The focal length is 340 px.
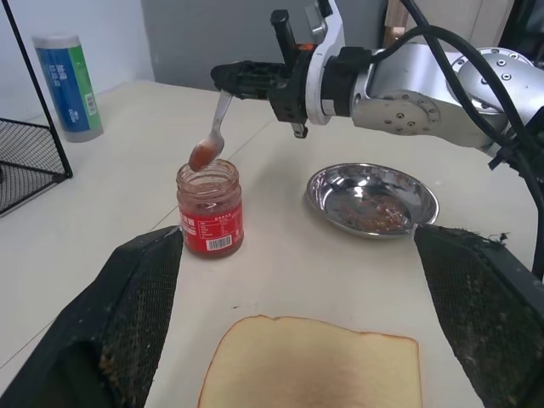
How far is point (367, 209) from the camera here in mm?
371

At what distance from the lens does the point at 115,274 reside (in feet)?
0.220

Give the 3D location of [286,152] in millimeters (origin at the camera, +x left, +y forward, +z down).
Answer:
(-21, 484, -81)

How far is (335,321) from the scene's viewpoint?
10.05 inches

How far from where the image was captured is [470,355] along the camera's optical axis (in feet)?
0.243

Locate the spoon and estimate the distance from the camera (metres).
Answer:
[212,137], 0.299 metres

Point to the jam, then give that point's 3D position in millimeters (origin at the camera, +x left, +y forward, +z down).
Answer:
[210, 219], at (51, 280, 9)

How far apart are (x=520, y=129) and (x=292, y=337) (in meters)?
0.194

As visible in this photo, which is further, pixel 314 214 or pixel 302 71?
pixel 314 214

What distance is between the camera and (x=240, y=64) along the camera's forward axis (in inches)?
11.94

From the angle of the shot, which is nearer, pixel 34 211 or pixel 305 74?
pixel 305 74

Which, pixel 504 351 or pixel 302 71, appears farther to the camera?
pixel 302 71

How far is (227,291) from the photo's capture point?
0.279 metres

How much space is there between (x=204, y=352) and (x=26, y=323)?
0.460ft

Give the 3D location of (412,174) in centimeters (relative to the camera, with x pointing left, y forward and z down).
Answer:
(-18.3, 43.7, -4.5)

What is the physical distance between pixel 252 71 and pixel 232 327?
21.1cm

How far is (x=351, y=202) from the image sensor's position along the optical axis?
380mm

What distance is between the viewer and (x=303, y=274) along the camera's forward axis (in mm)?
296

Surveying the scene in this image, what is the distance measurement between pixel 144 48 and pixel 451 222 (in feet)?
2.544
